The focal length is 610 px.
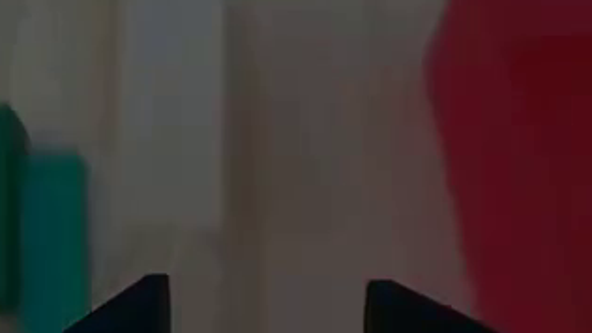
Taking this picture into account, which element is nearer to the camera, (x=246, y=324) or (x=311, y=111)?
(x=246, y=324)

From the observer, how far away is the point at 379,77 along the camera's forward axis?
0.900 ft

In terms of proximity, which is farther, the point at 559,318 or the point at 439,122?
the point at 439,122

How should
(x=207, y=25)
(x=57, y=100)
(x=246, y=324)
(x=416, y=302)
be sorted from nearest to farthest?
(x=416, y=302)
(x=246, y=324)
(x=57, y=100)
(x=207, y=25)

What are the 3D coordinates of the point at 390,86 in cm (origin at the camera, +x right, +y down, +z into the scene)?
(4.0, -3.4, 27.3)

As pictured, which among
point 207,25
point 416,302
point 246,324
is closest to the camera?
point 416,302

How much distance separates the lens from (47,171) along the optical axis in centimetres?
22.3

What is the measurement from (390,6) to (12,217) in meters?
0.188

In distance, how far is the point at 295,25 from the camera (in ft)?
0.915

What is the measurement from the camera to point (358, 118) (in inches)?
10.47

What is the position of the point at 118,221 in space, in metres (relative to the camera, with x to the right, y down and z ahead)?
(-0.071, 0.022, 0.237)

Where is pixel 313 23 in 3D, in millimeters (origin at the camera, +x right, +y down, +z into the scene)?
(7, -64, 281)

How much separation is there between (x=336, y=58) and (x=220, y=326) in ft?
0.416

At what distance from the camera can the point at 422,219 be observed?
0.829 feet

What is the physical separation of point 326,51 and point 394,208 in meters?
0.076

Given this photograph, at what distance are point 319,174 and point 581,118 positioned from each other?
116 mm

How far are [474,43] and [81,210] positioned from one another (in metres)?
0.181

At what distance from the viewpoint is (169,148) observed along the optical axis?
9.85 inches

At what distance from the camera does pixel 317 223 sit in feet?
0.809

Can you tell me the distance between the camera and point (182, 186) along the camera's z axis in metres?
0.245

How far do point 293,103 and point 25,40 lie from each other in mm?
122

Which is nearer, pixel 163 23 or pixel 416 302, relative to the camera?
pixel 416 302

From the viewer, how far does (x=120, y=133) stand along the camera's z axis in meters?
0.250
